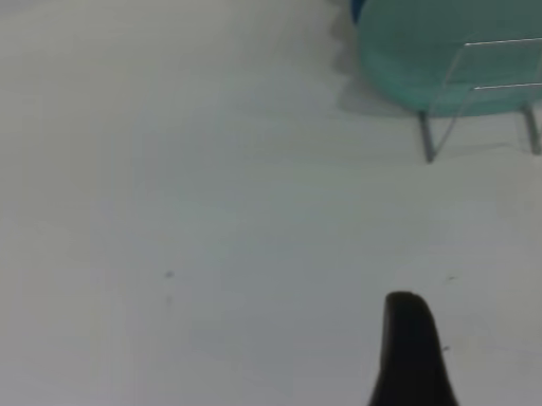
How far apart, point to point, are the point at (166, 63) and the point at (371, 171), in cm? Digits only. 20.7
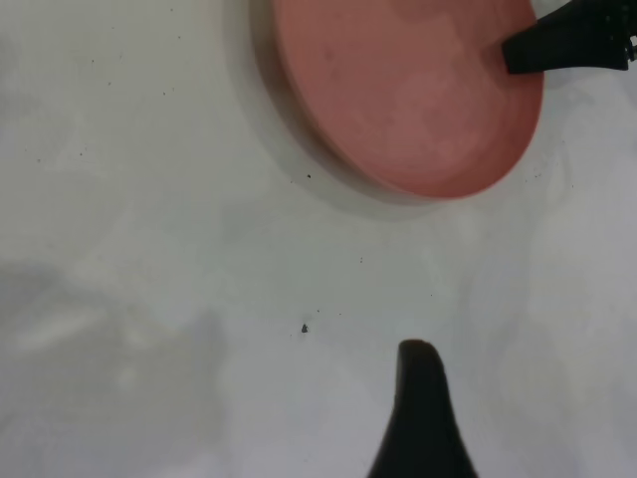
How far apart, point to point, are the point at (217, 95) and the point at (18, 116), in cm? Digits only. 9.6
